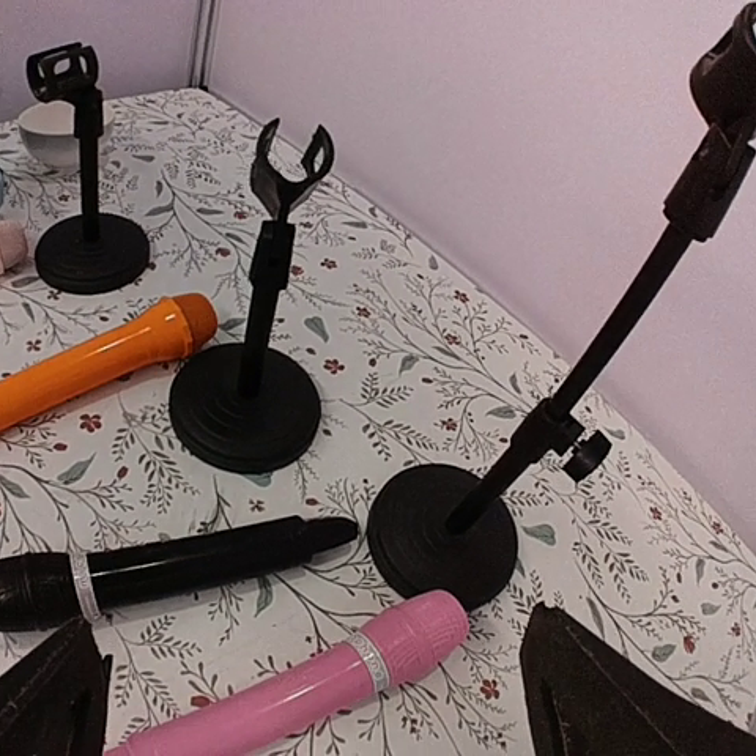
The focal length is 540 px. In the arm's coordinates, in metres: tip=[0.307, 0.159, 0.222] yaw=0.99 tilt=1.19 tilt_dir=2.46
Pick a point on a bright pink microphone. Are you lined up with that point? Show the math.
Bright pink microphone: at (397, 646)
Going straight down, the gripper lands at: (232, 725)
Offset right in the image ≈ 0.085 m
Offset up in the image ≈ 0.043 m
Image right, in the arm's axes = (cos(yaw), sin(yaw)) = (cos(0.99), sin(0.99)) = (0.549, 0.836)
Image up, in the arm's axes = (-sin(yaw), cos(yaw)) = (-0.836, 0.549)
Move = offset right × image right + offset up × image up = 0.085 × (0.549, 0.836) + 0.043 × (-0.836, 0.549) = (0.011, 0.095) m
Target = tip + move = (0.307, 0.159) + (0.011, 0.095) = (0.318, 0.254) m
Distance to move = √(0.011² + 0.095²) = 0.096 m
Lined up (within 0.02 m)? 0.096 ≥ 0.02, so no
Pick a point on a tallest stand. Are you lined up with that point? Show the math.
Tallest stand: at (440, 520)
Going straight down, the gripper lands at: (232, 725)
Offset right in the image ≈ 0.133 m
Offset up in the image ≈ 0.134 m
Image right, in the arm's axes = (cos(yaw), sin(yaw)) = (cos(0.99), sin(0.99)) = (0.549, 0.836)
Image up, in the arm's axes = (-sin(yaw), cos(yaw)) = (-0.836, 0.549)
Move = offset right × image right + offset up × image up = 0.133 × (0.549, 0.836) + 0.134 × (-0.836, 0.549) = (-0.039, 0.185) m
Target = tip + move = (0.307, 0.159) + (-0.039, 0.185) = (0.268, 0.344) m
Distance to move = √((-0.039)² + 0.185²) = 0.189 m
Lined up (within 0.02 m)? 0.189 ≥ 0.02, so no
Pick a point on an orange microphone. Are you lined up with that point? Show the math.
Orange microphone: at (177, 326)
Going straight down, the gripper lands at: (232, 725)
Offset right in the image ≈ -0.057 m
Offset up in the image ≈ 0.260 m
Image right, in the arm's axes = (cos(yaw), sin(yaw)) = (cos(0.99), sin(0.99)) = (0.549, 0.836)
Image up, in the arm's axes = (-sin(yaw), cos(yaw)) = (-0.836, 0.549)
Move = offset right × image right + offset up × image up = -0.057 × (0.549, 0.836) + 0.260 × (-0.836, 0.549) = (-0.249, 0.095) m
Target = tip + move = (0.307, 0.159) + (-0.249, 0.095) = (0.058, 0.254) m
Distance to move = √((-0.249)² + 0.095²) = 0.267 m
Lined up (within 0.02 m)? 0.267 ≥ 0.02, so no
